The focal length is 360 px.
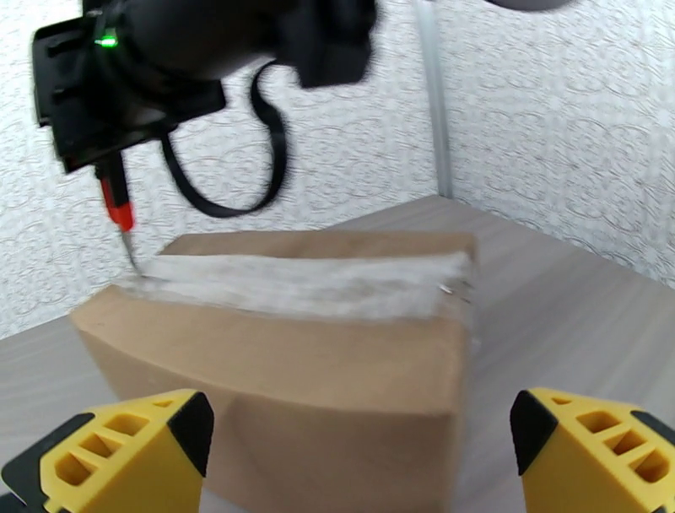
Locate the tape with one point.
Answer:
(304, 283)

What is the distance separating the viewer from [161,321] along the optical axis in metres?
0.15

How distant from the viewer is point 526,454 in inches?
3.12

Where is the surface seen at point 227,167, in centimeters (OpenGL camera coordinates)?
(-23.2, 14.2, -61.4)

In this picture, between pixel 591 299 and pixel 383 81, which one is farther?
pixel 383 81

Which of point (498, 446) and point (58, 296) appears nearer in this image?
point (498, 446)

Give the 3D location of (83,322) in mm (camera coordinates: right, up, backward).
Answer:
(-158, -46, -156)

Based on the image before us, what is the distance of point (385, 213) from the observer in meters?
0.72

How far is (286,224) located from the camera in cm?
69.4

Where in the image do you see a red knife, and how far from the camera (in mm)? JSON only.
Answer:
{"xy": [118, 202], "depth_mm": 179}

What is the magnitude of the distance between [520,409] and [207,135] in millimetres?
633

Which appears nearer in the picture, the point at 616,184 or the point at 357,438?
the point at 357,438

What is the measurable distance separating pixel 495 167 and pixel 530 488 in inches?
27.05

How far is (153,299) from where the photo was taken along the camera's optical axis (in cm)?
17.1

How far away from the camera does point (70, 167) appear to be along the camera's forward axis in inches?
4.32

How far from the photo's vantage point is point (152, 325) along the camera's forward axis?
150 mm

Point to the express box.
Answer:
(321, 371)

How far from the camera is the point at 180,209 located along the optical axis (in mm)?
595

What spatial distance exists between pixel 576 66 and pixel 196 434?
24.78 inches

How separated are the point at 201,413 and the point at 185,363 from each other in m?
0.04
